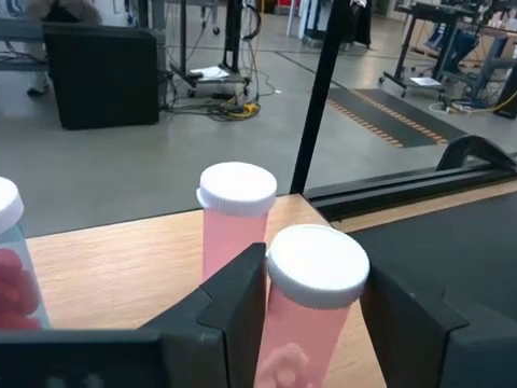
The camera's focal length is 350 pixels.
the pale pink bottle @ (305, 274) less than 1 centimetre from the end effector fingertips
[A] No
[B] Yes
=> [A]
